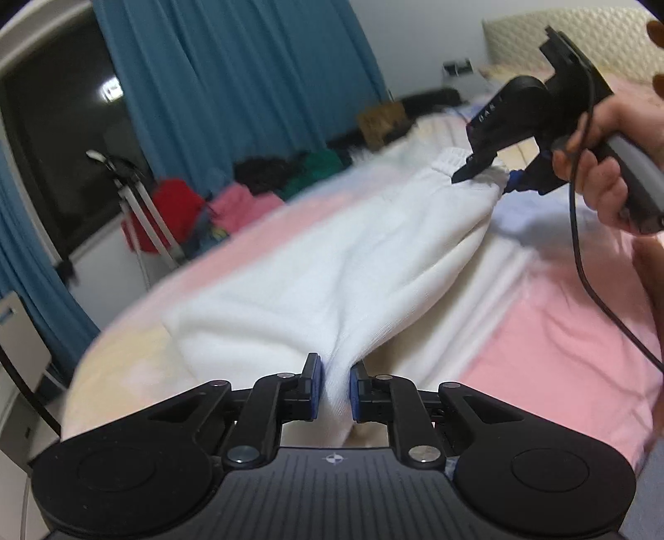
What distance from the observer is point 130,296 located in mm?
1531

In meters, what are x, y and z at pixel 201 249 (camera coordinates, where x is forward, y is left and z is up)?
(1.458, 0.674, 0.209)

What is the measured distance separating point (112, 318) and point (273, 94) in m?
1.644

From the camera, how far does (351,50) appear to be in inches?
65.09

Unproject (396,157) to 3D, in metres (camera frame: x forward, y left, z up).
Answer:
(0.778, -0.168, 0.361)

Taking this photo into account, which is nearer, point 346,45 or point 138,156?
point 138,156

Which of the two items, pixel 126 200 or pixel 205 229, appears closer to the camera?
pixel 126 200

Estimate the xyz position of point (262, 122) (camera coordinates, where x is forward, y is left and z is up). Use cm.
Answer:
(160.0, 42.6, 98.9)

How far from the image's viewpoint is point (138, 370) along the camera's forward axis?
414 mm

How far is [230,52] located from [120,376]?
181.3cm

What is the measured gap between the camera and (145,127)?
1.234 m

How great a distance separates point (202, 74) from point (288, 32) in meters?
0.614

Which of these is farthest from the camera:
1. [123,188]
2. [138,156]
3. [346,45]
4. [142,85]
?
[346,45]

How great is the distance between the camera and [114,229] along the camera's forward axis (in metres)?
1.392

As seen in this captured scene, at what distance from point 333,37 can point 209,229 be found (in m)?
1.517

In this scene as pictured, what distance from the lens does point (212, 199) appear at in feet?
4.882

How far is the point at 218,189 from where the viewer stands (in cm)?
152.5

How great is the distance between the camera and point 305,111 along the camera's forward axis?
1.667 meters

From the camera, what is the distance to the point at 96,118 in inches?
46.35

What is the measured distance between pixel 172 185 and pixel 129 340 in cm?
97.2

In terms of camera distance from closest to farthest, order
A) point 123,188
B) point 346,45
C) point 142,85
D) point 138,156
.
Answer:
1. point 123,188
2. point 142,85
3. point 138,156
4. point 346,45

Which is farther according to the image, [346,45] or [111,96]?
[346,45]

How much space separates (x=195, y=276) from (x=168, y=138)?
1.239 metres
